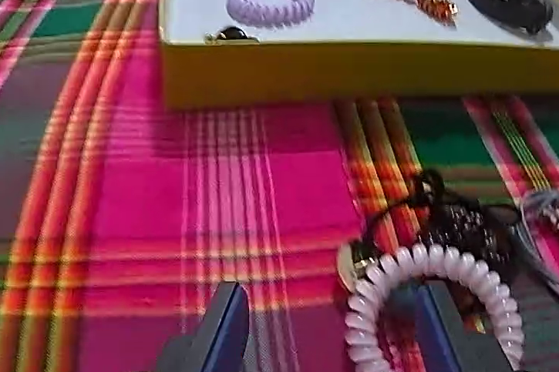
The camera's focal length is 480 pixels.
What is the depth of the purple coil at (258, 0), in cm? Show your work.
True size: about 5.0 cm
Opposite edges: (227, 0), (314, 0)
Size in pixels = 314 - 227 = 87 px
Depth = focal length * true size / size in pixels = 480 * 5.0 / 87 = 27.6 cm
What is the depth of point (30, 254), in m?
0.136
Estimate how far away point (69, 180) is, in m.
0.161
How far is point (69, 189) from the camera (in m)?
0.158
